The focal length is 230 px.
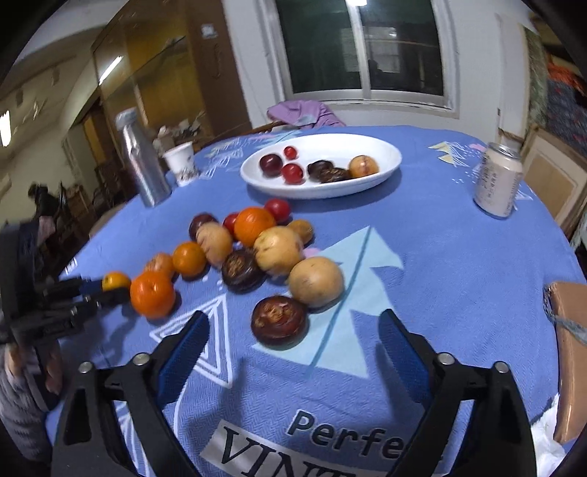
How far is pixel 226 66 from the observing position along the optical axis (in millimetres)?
1028

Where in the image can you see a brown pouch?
[568, 349]

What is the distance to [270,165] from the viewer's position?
13.32 inches

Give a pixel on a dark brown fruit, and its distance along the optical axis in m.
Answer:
[279,321], 0.153 m

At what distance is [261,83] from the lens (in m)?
1.197

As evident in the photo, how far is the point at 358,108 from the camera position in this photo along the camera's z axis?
1.160m

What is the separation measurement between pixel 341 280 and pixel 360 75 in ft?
4.845

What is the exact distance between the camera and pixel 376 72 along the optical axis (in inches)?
40.15

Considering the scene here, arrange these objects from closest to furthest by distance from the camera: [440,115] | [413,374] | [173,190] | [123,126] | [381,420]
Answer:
[413,374] < [381,420] < [123,126] < [173,190] < [440,115]

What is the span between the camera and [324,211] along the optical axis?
0.275 metres

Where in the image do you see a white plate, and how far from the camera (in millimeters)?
(319, 190), 254 millimeters

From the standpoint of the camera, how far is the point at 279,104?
42.44 inches

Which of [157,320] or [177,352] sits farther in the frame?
[157,320]

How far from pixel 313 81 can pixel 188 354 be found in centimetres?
166.7

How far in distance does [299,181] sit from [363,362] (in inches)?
10.04

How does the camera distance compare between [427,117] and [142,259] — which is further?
[427,117]

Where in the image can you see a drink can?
[496,179]

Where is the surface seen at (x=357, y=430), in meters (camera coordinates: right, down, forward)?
(0.038, 0.110, 0.101)

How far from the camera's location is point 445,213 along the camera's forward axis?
23.8 centimetres

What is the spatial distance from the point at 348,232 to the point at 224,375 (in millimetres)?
184

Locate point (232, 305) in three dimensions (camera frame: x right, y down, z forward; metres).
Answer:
(-0.057, 0.050, 0.194)

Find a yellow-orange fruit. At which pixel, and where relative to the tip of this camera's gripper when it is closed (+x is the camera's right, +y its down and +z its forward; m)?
[116,281], offset (-0.186, -0.004, 0.049)
